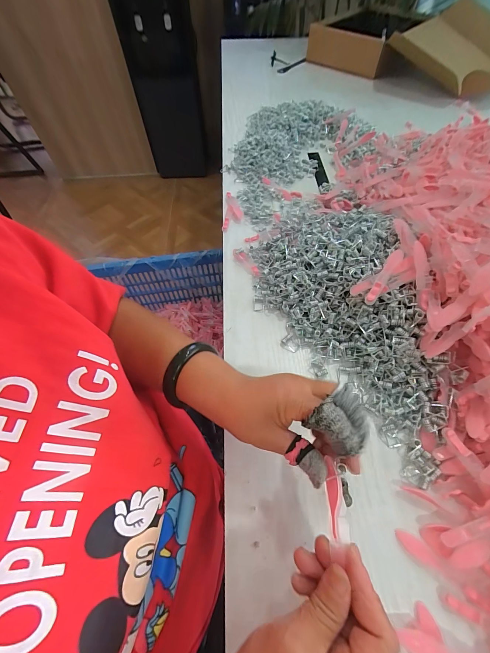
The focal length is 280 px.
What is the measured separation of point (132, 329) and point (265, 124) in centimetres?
62.5

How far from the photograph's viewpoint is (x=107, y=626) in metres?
0.174

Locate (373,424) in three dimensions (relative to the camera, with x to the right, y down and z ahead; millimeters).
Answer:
(141, 107, 302)

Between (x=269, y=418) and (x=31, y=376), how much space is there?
0.567 feet

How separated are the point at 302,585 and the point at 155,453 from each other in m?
0.146

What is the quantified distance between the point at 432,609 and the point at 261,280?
1.215 ft

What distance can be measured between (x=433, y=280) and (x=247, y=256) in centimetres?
25.1

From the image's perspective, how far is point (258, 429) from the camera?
0.222 m

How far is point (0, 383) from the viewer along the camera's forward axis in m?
0.176

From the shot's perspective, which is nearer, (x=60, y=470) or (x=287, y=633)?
(x=287, y=633)

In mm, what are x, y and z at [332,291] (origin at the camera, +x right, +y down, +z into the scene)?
(114, -45, 359)

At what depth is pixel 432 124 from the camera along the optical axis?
0.829m

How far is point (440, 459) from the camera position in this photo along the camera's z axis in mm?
272

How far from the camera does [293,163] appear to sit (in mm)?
584

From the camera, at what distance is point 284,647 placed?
15.0 centimetres

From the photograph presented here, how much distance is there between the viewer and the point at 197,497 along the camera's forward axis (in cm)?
30.1

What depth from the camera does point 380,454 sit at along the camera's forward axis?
28.7 cm

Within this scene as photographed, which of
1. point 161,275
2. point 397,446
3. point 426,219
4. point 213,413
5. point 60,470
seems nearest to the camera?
point 60,470

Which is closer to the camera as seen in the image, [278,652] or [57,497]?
[278,652]

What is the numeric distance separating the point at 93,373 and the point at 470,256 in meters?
0.375

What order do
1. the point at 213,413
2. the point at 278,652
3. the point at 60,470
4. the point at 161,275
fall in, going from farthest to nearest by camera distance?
the point at 161,275 → the point at 213,413 → the point at 60,470 → the point at 278,652

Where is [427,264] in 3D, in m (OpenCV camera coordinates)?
(0.207, -0.071, 0.314)

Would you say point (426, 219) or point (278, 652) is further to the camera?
point (426, 219)
